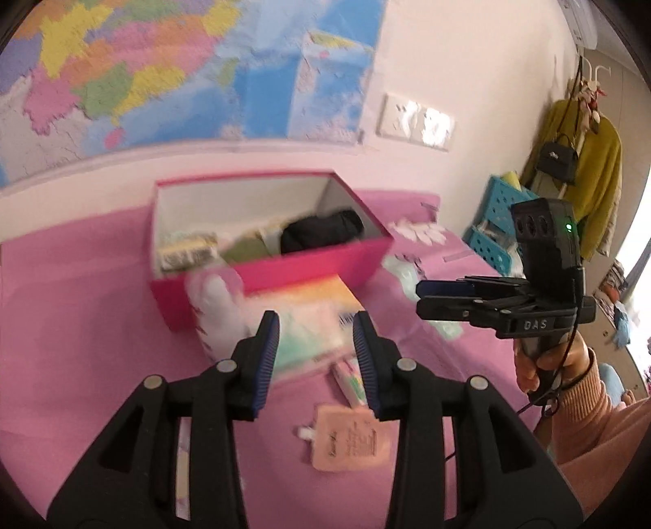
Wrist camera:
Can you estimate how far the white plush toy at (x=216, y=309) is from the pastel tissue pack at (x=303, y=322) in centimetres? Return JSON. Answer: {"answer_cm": 8.6}
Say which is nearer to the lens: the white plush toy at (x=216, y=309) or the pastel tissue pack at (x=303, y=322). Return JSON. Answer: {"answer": "white plush toy"}
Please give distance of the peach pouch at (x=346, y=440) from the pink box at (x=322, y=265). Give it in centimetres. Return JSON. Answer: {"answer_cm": 17.8}
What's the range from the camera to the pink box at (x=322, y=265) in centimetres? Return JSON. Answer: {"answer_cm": 26.5}
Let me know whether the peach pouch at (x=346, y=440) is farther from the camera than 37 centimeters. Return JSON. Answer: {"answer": false}
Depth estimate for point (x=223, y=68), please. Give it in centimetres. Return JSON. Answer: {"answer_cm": 24.9}
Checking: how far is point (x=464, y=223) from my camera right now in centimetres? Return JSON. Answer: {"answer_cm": 79.4}
